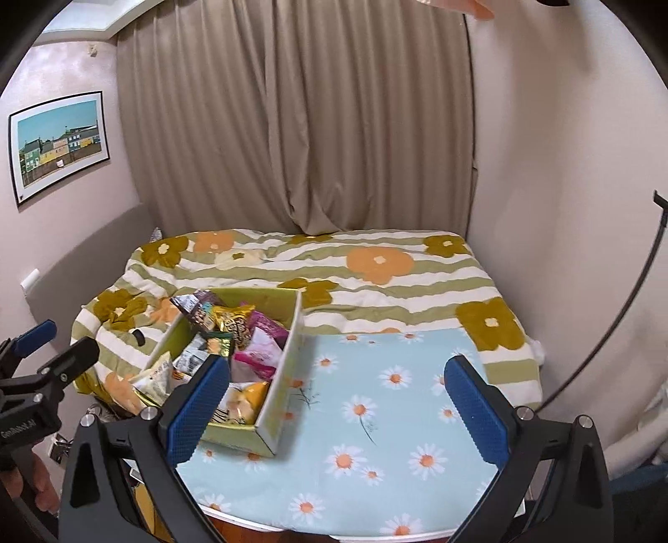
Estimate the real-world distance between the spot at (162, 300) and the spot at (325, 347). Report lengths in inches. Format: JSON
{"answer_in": 37.2}
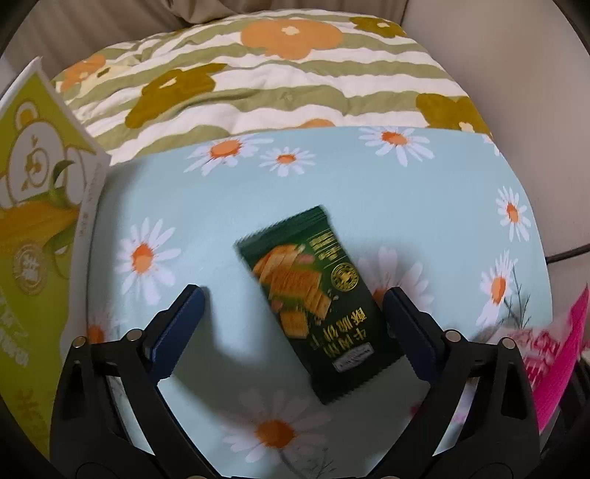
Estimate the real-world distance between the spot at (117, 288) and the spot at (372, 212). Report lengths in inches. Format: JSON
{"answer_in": 6.7}
